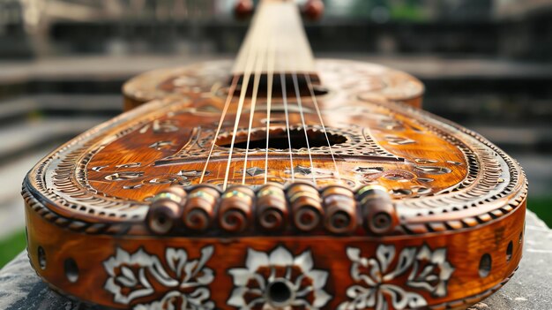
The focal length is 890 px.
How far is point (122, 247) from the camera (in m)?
0.497
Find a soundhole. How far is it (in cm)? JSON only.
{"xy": [282, 139], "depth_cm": 67.2}
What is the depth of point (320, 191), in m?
0.495
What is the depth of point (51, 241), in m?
0.522
